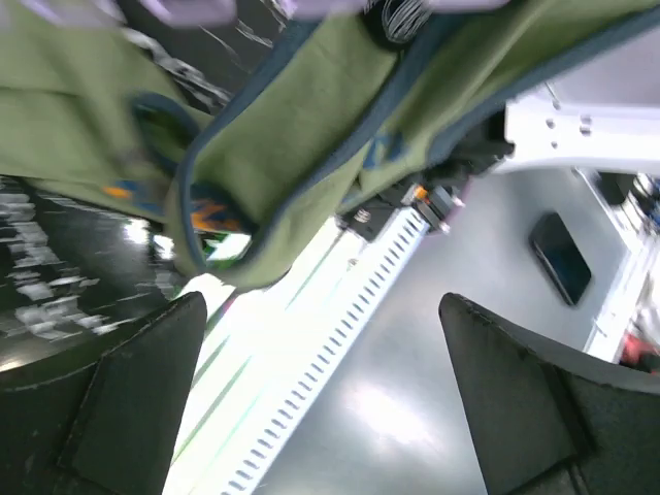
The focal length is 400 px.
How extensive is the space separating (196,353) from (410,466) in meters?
0.428

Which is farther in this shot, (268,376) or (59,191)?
(268,376)

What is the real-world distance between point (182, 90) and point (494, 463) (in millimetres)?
372

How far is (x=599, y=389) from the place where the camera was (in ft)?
0.210

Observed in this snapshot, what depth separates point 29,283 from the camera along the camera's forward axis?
1.005 feet

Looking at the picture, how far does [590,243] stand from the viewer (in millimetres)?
649

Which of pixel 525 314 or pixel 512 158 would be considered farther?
pixel 525 314

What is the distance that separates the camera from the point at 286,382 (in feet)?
1.321

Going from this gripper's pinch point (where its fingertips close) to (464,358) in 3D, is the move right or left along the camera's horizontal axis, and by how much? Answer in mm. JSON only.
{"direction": "right", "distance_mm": 44}

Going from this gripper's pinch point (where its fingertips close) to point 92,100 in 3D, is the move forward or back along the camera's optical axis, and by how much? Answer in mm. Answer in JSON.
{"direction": "forward", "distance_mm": 132}

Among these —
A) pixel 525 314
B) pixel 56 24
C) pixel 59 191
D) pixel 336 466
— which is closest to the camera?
pixel 56 24

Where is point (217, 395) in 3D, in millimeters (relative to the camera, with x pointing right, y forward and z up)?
(-106, 371, -134)

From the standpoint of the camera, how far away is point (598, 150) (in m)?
0.336

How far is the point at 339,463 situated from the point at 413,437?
10.0 centimetres

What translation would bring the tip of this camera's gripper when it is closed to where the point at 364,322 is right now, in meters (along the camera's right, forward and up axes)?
(0.039, 0.297, -0.059)

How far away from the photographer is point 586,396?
2.63 inches

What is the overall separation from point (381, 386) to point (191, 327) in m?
0.363

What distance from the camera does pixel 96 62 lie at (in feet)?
0.905

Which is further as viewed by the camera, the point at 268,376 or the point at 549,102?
the point at 268,376

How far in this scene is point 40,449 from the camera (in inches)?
2.51

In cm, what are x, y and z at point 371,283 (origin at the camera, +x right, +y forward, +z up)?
(4.5, 45.2, -3.6)

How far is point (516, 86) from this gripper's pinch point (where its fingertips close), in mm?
120

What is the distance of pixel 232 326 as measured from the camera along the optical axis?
1.247 feet

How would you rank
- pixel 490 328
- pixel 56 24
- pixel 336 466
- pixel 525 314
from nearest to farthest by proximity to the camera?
1. pixel 490 328
2. pixel 56 24
3. pixel 336 466
4. pixel 525 314

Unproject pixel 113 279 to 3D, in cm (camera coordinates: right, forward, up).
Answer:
(-18.2, 33.3, -2.4)

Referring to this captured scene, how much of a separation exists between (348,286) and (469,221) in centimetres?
20.0

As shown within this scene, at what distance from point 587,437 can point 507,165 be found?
1.051ft
